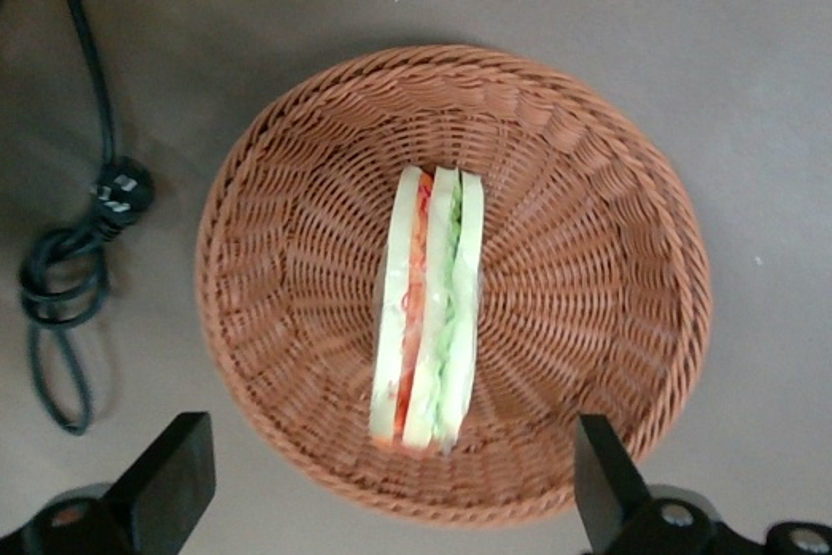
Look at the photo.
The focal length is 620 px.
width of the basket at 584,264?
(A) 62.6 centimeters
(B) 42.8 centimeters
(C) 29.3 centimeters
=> C
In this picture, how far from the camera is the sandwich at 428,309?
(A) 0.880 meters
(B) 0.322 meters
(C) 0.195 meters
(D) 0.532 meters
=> B
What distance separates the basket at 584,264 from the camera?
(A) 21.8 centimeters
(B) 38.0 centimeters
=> B
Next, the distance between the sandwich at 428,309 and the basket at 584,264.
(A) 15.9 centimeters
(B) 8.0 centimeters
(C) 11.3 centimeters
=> C
